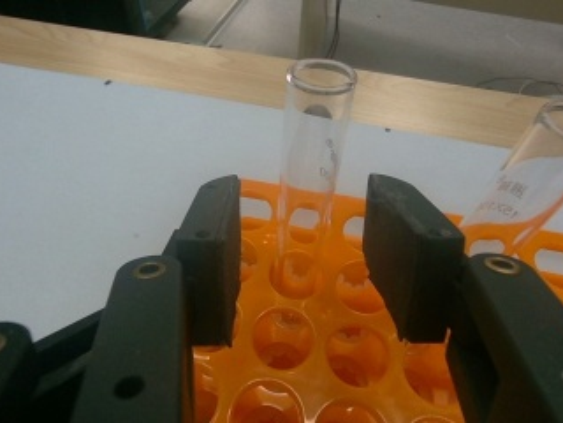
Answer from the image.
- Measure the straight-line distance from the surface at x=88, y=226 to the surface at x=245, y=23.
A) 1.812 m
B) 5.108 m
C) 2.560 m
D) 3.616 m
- A
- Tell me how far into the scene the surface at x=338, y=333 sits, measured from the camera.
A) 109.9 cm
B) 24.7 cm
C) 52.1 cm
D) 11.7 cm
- D
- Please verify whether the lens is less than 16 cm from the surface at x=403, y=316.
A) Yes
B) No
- A
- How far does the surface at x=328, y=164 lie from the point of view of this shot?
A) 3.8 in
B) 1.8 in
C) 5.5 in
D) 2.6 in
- A
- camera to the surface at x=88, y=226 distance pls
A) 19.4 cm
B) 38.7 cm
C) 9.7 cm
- A
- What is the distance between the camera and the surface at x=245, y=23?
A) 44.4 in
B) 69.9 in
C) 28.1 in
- B
